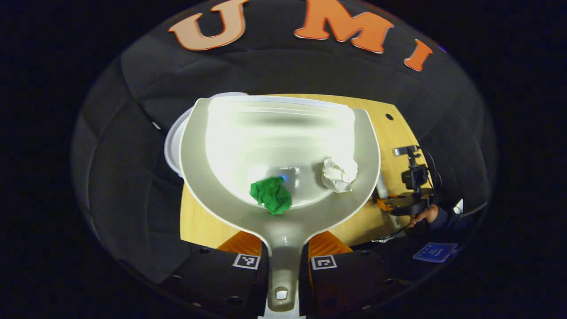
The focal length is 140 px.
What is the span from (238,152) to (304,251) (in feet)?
0.43

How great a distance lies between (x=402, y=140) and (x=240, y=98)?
1.787 ft

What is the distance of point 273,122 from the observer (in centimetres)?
16.0

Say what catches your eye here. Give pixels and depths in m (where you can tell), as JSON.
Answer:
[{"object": "blue card", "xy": [435, 251]}, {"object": "wooden desktop", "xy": [199, 221]}, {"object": "green crumpled paper ball", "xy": [271, 195]}, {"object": "white crumpled paper ball", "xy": [339, 173]}, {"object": "white dustpan", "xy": [283, 133], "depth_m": 0.163}]

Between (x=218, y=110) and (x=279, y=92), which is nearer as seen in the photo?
(x=218, y=110)

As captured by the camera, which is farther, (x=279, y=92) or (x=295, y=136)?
(x=279, y=92)

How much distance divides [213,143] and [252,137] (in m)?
0.05

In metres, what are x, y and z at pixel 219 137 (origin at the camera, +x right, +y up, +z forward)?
(-0.076, 0.033, 0.155)

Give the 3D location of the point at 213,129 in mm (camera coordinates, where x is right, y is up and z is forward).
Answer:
(-85, 45, 155)

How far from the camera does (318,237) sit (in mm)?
96

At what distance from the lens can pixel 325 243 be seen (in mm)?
87

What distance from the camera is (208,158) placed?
0.15 meters

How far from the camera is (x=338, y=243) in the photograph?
8.5cm

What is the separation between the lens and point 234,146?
6.18 inches

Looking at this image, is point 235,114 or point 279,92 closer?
point 235,114

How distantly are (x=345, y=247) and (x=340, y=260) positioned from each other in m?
0.02

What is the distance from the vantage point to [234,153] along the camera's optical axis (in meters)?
0.16

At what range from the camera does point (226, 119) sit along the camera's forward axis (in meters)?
0.16
